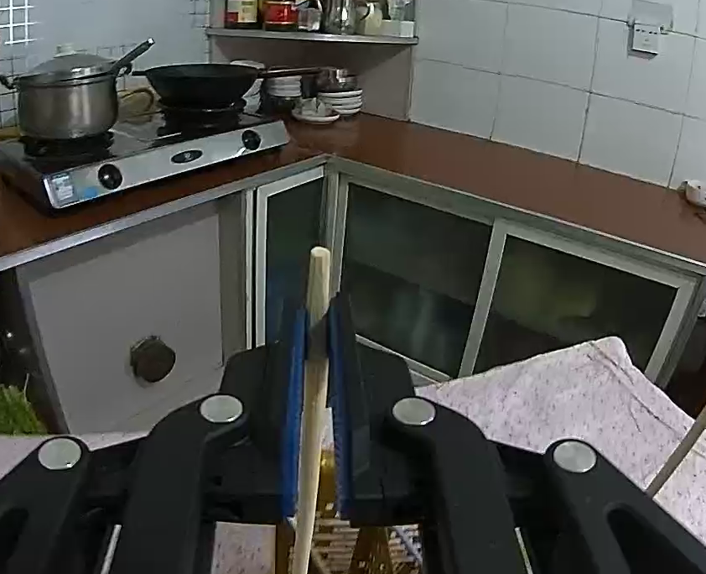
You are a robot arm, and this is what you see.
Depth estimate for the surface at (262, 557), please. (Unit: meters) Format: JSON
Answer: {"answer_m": 0.41}
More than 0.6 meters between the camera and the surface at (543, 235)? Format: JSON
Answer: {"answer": true}
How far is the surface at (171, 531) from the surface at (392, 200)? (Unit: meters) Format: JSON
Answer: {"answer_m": 1.40}
